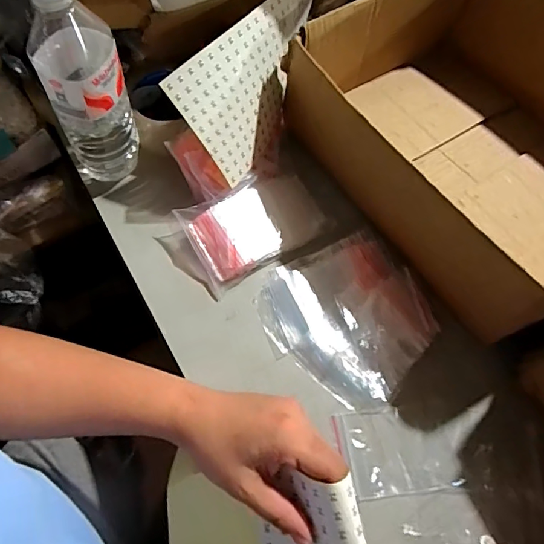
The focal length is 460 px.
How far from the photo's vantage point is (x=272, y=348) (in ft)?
1.399

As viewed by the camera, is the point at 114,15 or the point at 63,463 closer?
the point at 114,15

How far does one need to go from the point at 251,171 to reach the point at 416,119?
0.207 m

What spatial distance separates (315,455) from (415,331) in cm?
15.9

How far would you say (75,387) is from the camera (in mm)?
350

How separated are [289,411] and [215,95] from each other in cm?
27.4

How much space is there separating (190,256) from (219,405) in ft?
0.508

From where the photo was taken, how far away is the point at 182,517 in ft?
1.292

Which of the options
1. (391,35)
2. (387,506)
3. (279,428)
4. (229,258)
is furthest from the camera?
(391,35)

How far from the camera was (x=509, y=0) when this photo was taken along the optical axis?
49.4cm

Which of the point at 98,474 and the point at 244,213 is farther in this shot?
the point at 98,474

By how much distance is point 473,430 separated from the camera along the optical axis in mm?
419

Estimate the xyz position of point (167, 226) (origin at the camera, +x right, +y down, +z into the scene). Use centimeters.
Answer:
(-10.9, -4.8, 46.3)

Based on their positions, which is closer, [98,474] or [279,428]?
[279,428]

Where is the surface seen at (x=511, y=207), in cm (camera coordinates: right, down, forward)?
(23.5, -7.0, 49.9)

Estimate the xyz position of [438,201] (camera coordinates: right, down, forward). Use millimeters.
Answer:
(122, -56, 365)

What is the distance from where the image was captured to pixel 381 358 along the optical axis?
421mm

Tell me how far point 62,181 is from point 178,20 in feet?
0.787

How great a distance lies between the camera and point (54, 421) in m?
0.353

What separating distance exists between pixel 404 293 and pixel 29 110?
455 mm

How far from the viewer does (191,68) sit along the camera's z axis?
391 millimetres

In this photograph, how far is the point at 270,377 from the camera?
1.380ft

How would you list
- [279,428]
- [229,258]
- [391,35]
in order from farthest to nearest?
1. [391,35]
2. [229,258]
3. [279,428]
